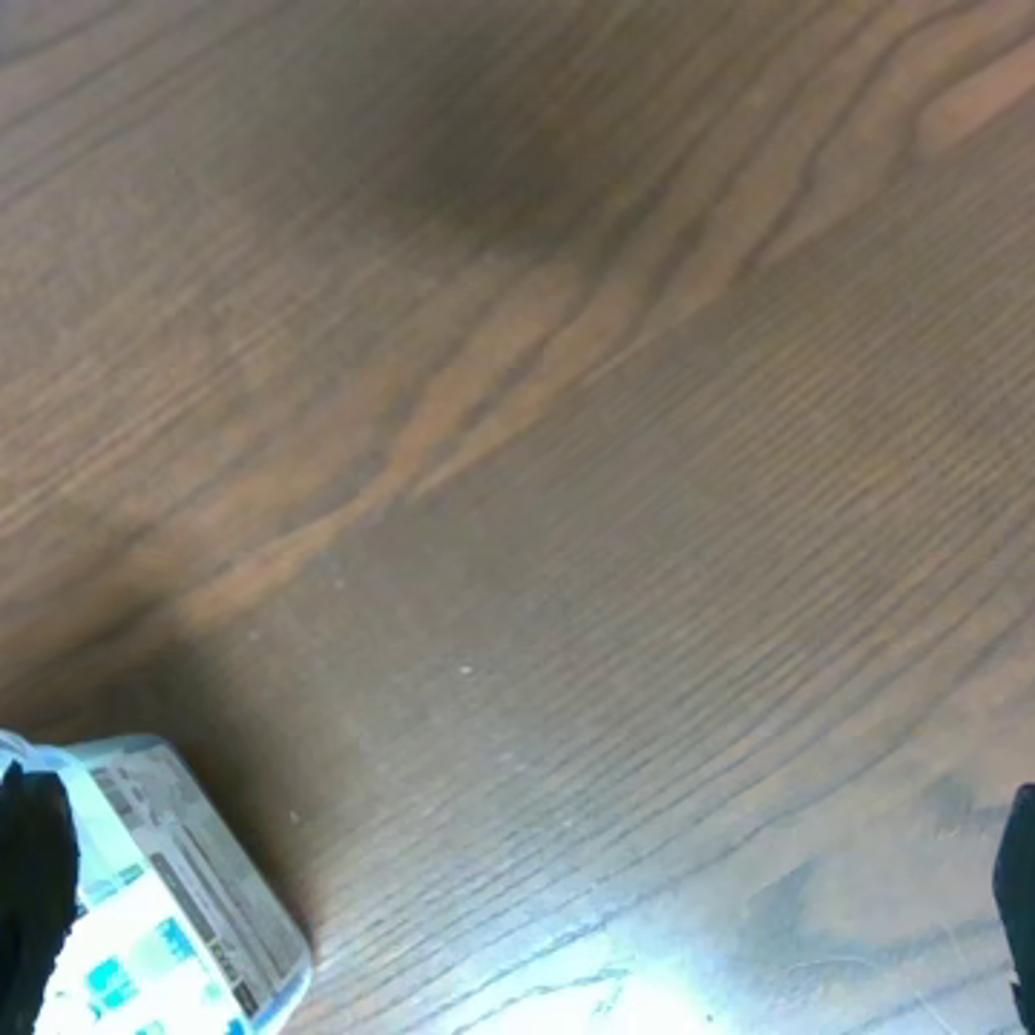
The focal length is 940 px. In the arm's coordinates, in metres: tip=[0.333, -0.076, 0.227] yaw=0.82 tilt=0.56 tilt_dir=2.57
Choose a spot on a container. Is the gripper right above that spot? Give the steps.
Container: pixel (182, 961)
Going straight down, the gripper lands at: (613, 693)
Error right in the image: about -0.126 m
Error up in the image: about -0.076 m
Image right, in the arm's axes = (cos(yaw), sin(yaw)) = (cos(0.82), sin(0.82)) = (0.682, 0.731)
Image up, in the arm's axes = (-sin(yaw), cos(yaw)) = (-0.731, 0.682)
Move = error right * image right + error up * image up = -0.126 * (0.682, 0.731) + (-0.076) * (-0.731, 0.682) = (-0.030, -0.144) m
New position = tip + move = (0.333, -0.076) + (-0.030, -0.144) = (0.303, -0.220) m
Length of the move = sqrt((-0.030)^2 + (-0.144)^2) = 0.147 m
Lined up (within 0.02 m)? 0.147 >= 0.02, so no
